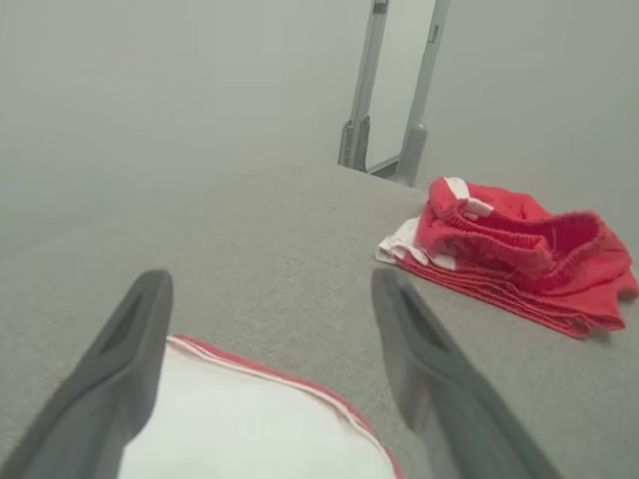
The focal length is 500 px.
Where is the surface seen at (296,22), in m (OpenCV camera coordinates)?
(-0.042, -0.390, 0.904)

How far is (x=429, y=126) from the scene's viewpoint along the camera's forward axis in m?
1.16

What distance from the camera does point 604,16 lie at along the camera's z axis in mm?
919

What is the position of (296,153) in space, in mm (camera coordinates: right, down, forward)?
(-50, -184, 1073)

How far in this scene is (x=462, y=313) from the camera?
0.35m

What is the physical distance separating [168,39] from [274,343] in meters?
0.56

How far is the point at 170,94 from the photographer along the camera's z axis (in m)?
0.74

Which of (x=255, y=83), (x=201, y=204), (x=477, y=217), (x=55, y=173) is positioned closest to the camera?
(x=477, y=217)

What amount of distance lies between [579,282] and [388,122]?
3.007 ft

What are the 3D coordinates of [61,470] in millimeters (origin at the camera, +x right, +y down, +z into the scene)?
(-32, 29, 59)

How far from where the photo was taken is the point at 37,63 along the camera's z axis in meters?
0.56

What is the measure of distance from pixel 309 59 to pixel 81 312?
2.631 ft

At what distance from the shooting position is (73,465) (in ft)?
0.20

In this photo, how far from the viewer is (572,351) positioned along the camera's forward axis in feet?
1.10

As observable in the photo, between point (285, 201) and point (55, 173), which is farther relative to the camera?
point (55, 173)

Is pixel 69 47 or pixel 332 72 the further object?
pixel 332 72

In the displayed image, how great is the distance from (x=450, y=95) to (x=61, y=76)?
800mm

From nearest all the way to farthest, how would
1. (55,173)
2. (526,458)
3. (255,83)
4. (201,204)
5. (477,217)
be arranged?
(526,458), (477,217), (201,204), (55,173), (255,83)

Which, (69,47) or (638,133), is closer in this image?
(69,47)

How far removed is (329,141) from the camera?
116.0 centimetres

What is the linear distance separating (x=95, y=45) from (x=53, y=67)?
0.203 feet

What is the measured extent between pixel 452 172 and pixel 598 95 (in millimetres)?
317

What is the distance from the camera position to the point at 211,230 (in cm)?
40.2
